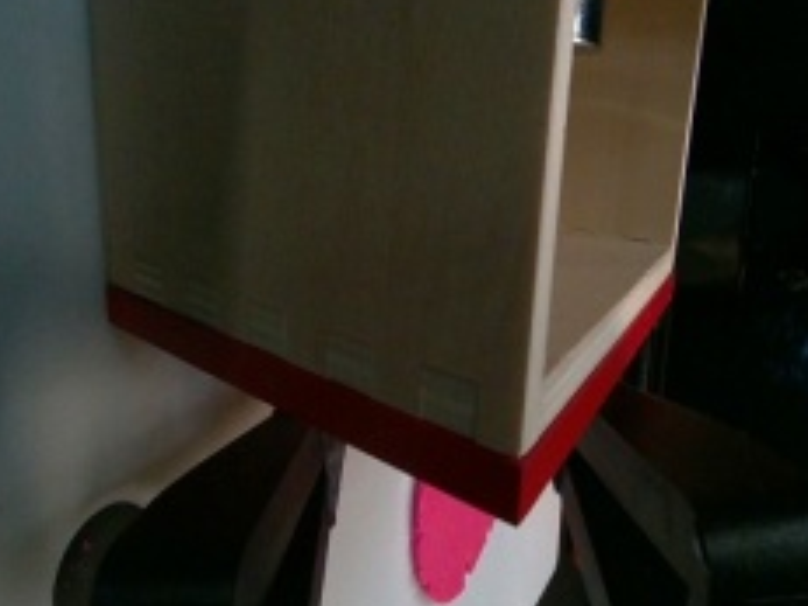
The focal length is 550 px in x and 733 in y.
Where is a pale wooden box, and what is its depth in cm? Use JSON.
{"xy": [330, 89], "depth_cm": 6.7}
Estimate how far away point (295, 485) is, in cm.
9.6
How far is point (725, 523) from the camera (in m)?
0.07
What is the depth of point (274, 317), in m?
0.08
